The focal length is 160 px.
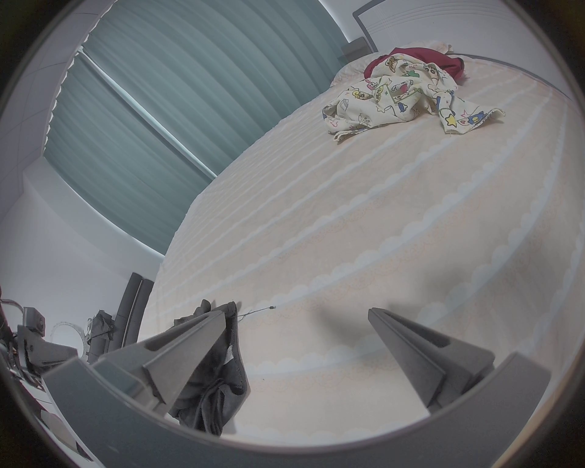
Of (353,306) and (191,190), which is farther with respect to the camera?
(191,190)

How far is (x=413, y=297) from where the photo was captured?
0.361 feet

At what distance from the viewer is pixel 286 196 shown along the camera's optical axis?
324 millimetres

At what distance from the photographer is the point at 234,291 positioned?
0.254 metres

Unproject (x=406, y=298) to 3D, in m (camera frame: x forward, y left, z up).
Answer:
(0.113, -0.100, -0.056)

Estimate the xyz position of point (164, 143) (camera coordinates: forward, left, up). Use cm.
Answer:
(111.9, 122.6, 86.6)

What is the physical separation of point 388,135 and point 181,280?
2.201 feet

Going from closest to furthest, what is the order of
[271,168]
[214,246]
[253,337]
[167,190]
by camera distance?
[253,337] → [214,246] → [271,168] → [167,190]

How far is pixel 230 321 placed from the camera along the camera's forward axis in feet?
0.687

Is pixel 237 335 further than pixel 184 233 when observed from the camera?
No

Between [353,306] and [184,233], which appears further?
[184,233]

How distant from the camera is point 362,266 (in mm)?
155

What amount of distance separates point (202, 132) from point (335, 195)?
154.0 centimetres

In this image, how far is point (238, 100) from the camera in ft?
3.441

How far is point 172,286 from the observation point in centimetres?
46.7

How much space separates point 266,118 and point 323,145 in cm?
121.0

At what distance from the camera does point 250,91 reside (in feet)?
3.354

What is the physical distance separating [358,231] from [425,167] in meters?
0.133

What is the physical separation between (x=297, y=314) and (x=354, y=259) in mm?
88

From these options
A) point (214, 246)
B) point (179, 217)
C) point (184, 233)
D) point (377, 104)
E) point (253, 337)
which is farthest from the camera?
point (179, 217)

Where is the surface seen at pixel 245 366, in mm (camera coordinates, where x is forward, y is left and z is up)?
(161, 60, -168)

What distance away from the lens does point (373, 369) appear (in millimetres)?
96

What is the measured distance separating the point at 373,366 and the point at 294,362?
0.078 m
